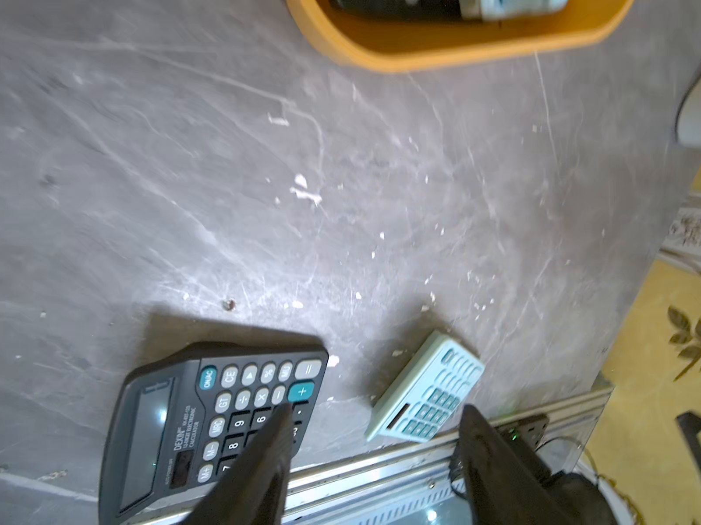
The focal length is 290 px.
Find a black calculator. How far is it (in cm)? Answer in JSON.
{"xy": [196, 403], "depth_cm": 21.0}
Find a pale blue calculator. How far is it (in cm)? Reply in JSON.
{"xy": [441, 374], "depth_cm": 31.7}
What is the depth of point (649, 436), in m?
0.557
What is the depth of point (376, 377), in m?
0.315
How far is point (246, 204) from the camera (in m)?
0.205
